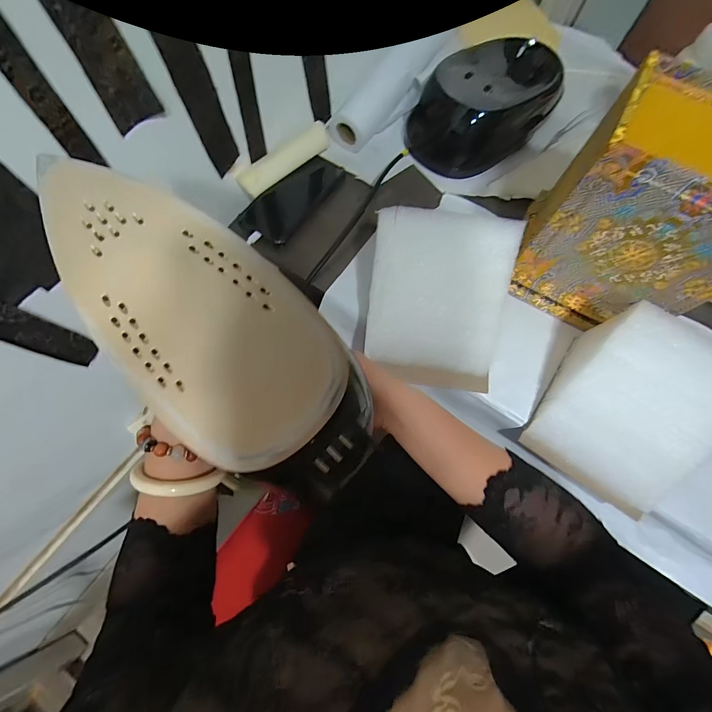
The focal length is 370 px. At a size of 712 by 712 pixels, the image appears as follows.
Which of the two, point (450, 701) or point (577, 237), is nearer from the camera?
point (450, 701)

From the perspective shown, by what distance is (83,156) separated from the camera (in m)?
0.338

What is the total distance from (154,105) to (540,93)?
534 mm

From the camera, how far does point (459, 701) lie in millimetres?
194

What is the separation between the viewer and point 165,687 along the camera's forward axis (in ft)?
0.683

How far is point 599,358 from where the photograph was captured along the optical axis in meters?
0.401

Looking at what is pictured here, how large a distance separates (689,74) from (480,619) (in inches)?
20.24

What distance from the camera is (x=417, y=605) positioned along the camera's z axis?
262 millimetres

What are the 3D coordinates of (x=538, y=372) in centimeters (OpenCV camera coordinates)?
(23.7, 2.1, 47.5)

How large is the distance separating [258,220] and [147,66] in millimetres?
299

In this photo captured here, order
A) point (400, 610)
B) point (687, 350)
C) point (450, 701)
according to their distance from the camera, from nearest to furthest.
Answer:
1. point (450, 701)
2. point (400, 610)
3. point (687, 350)

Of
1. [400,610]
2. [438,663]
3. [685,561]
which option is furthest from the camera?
[685,561]

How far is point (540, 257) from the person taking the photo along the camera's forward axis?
1.464 ft

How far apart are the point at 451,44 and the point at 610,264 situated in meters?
0.526

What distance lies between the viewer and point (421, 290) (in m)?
0.449

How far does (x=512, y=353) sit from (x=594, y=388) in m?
0.104

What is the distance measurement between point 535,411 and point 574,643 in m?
0.258

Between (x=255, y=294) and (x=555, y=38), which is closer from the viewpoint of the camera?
(x=255, y=294)

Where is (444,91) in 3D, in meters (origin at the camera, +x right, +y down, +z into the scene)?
(0.124, -0.372, 0.516)

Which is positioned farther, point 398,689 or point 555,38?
point 555,38

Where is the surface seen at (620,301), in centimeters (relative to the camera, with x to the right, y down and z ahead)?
(31.3, -6.5, 43.4)

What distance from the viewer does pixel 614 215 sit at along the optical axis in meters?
0.356

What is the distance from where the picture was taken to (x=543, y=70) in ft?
2.017
